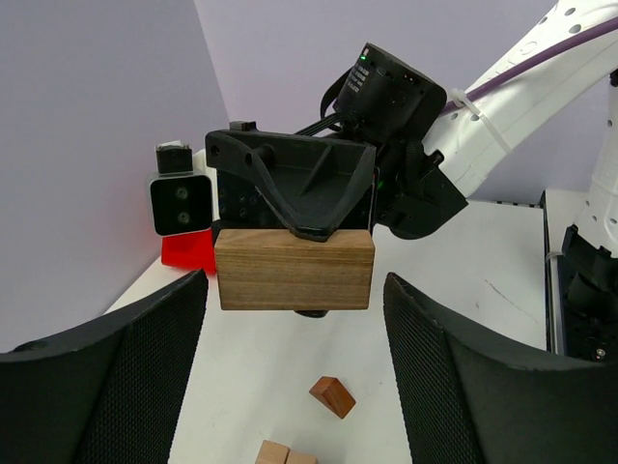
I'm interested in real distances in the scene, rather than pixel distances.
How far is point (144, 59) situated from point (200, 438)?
63.5 cm

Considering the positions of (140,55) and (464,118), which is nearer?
(464,118)

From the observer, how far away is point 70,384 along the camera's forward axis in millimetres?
68

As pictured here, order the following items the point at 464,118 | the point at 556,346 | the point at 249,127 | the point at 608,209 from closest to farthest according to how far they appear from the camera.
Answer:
the point at 249,127, the point at 464,118, the point at 608,209, the point at 556,346

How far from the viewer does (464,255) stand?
2.152 feet

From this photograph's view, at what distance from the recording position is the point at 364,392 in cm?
49.7

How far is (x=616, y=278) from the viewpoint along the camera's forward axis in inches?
17.23

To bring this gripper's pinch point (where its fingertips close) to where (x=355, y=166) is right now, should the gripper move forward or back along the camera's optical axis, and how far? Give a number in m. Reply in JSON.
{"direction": "forward", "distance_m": 0.052}

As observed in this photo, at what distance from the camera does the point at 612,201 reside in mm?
391

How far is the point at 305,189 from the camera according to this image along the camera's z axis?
17.5 cm

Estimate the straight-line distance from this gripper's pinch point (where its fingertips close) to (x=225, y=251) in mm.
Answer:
28

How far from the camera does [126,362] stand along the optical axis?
0.290 feet

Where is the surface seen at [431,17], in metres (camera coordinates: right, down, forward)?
(0.209, -0.367, 0.634)

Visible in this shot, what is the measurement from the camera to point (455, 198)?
318mm

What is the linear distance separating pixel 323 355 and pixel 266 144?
40.8 cm

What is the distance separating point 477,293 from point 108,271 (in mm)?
633

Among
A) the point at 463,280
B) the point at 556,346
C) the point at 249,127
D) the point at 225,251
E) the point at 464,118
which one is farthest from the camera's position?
the point at 463,280

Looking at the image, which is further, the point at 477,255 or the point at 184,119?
the point at 184,119

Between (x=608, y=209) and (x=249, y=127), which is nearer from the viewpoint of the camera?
(x=249, y=127)

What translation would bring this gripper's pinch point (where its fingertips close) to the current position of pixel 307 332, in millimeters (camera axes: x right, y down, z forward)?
(6, 133, 436)

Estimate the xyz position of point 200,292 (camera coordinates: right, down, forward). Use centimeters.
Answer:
(-4.1, 2.2, 14.5)

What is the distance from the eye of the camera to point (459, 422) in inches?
2.88

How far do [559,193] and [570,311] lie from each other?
30.2 centimetres

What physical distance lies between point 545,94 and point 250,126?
0.745 ft

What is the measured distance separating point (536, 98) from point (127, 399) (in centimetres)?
33.0

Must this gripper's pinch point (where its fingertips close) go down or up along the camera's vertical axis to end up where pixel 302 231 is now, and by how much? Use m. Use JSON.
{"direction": "up", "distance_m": 0.019}

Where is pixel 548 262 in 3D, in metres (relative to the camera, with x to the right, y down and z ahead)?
(0.392, 0.046, 0.608)
